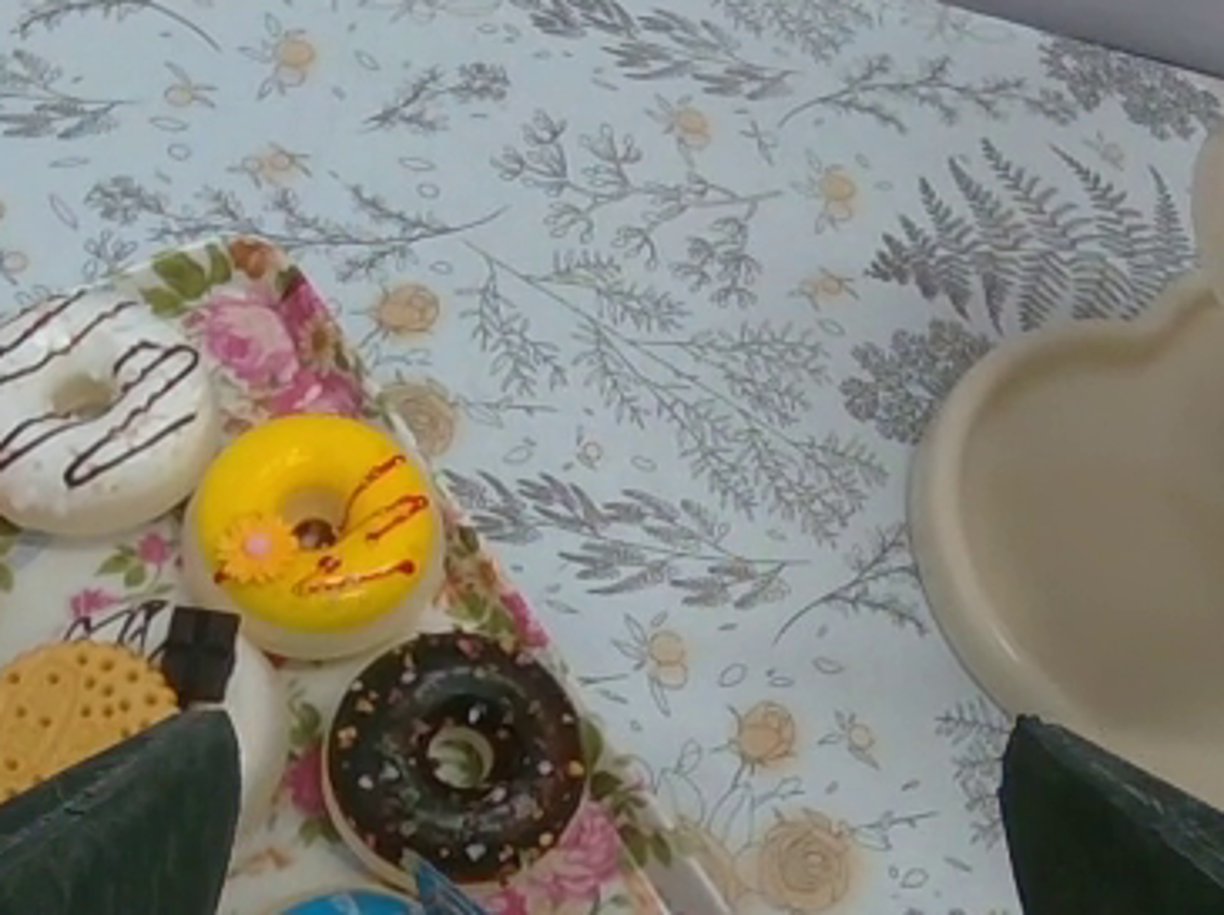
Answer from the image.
Does moving the white donut at pixel (82, 413) leftward, as the camera sees it, eat into the gap between it and the chocolate donut at pixel (440, 695)?
no
Measuring distance in pixels from the image's bottom edge, which of the white donut at pixel (82, 413) or the chocolate donut at pixel (440, 695) is farther?
the white donut
Tap the chocolate donut at pixel (440, 695) on its side nearest the white donut at pixel (82, 413). Does it scoot left or right as the camera sees it?
right
